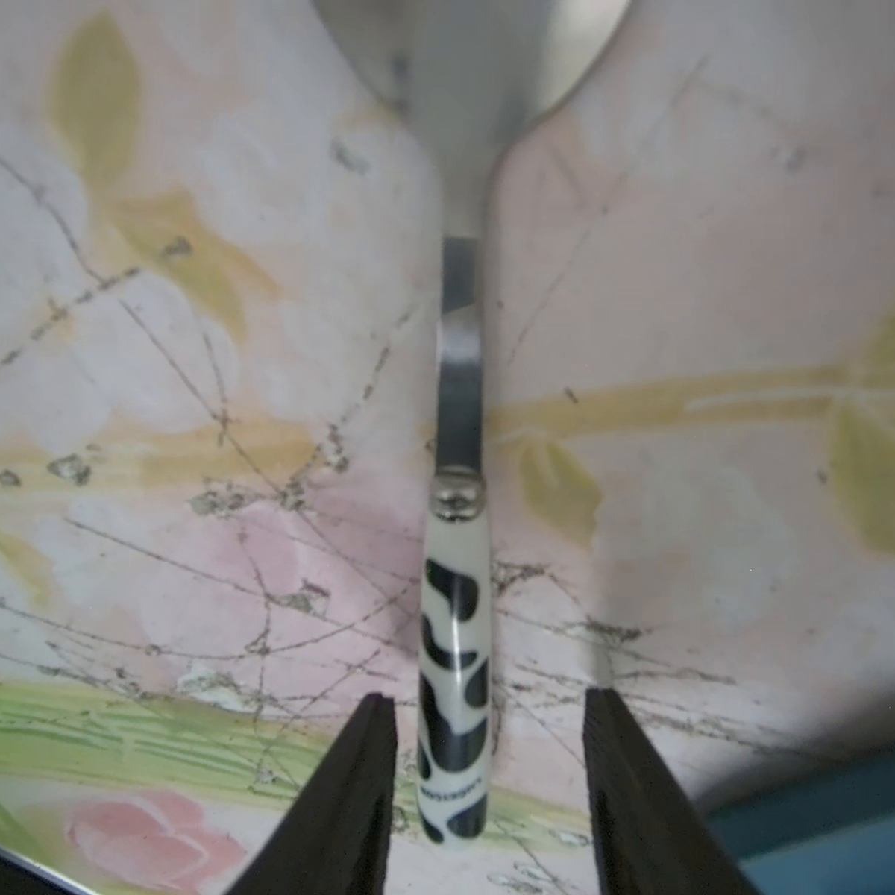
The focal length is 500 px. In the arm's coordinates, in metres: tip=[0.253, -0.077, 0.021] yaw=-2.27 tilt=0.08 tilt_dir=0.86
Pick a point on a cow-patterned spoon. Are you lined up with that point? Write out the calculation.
Cow-patterned spoon: pixel (456, 621)
Spot straight below the gripper: (491, 721)
Offset right in the image ≈ -0.006 m
Offset up in the image ≈ 0.028 m
Image right, in the arm's axes = (cos(yaw), sin(yaw)) = (cos(-2.27), sin(-2.27)) = (-0.644, -0.765)
Image up, in the arm's axes = (-sin(yaw), cos(yaw)) = (0.765, -0.644)
Move = offset right × image right + offset up × image up = -0.006 × (-0.644, -0.765) + 0.028 × (0.765, -0.644) = (0.025, -0.013) m
Target = tip + move = (0.253, -0.077) + (0.025, -0.013) = (0.278, -0.090) m
Distance to move = √(0.025² + (-0.013)²) = 0.028 m
Lined up (within 0.02 m)? 0.028 ≥ 0.02, so no
